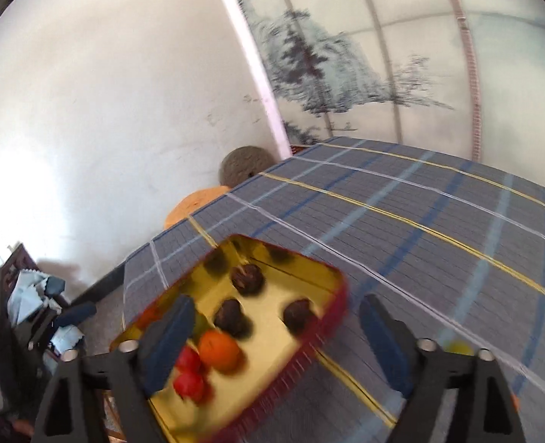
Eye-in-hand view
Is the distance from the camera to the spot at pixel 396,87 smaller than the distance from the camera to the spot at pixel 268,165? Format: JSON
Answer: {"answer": true}
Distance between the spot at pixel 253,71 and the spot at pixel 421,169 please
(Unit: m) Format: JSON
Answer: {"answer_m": 1.619}
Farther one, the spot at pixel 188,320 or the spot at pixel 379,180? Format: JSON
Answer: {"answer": "spot at pixel 379,180"}
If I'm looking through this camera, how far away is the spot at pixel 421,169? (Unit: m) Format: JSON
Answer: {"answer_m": 0.400}
